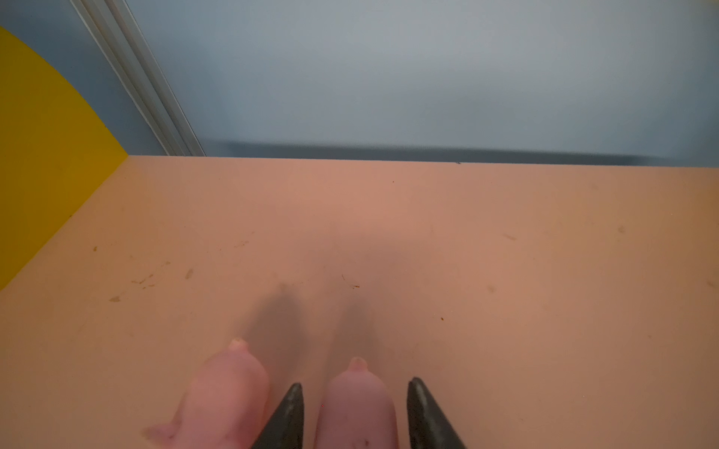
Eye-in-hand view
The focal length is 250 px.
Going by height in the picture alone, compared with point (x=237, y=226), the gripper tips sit lower.
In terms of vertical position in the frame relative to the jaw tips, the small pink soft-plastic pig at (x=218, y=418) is further down.
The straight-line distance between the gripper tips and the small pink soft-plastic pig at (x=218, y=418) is 4.9 centimeters.
